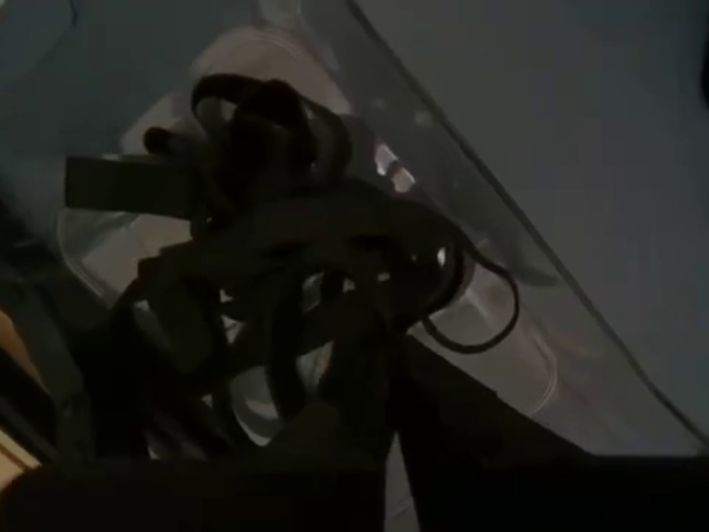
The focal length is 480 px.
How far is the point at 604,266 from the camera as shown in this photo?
0.223 metres

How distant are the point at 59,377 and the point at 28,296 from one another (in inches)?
1.46

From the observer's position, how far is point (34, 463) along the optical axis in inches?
9.21

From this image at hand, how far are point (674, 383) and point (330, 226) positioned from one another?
0.633 feet

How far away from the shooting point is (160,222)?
21.3cm

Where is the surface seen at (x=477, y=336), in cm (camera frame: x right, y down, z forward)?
(5.9, 3.4, 22.9)

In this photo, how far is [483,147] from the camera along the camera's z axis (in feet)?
0.684

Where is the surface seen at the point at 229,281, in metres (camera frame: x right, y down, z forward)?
(-0.051, 0.006, 0.193)

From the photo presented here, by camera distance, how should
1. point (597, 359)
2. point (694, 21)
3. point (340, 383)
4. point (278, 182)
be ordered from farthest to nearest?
point (597, 359), point (694, 21), point (278, 182), point (340, 383)

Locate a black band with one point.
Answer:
(313, 251)

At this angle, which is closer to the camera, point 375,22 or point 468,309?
point 375,22

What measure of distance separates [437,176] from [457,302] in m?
0.059

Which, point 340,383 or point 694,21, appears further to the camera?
point 694,21

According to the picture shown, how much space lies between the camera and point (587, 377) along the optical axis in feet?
0.777

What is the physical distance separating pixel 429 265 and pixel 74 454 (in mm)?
155

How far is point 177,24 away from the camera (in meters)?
0.194

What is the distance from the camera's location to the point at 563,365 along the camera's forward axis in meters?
0.235

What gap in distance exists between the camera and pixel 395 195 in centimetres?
21.2
